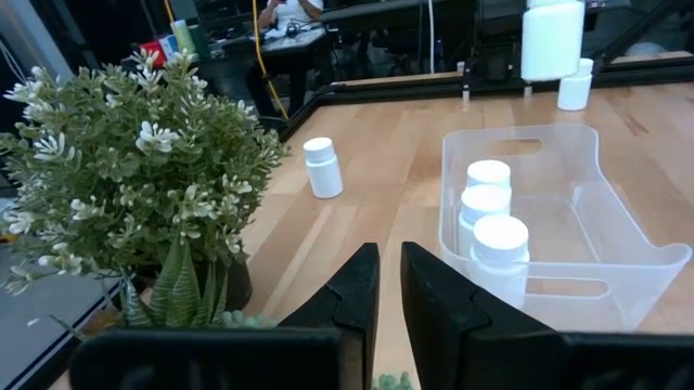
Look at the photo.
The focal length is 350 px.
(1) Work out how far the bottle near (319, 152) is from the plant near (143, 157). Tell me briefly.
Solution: A string stretched from the bottle near (319, 152) to the plant near (143, 157) would measure 23.8 centimetres.
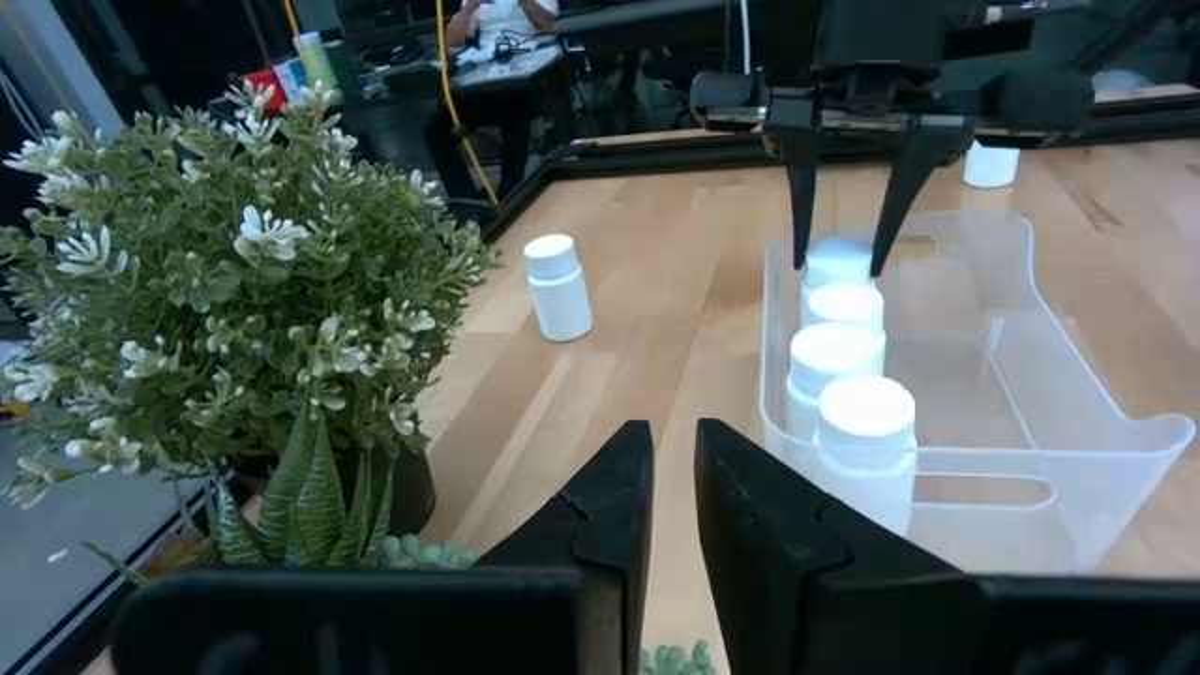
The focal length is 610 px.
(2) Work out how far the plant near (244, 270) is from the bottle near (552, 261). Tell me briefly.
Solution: A string stretched from the plant near (244, 270) to the bottle near (552, 261) would measure 24.1 centimetres.
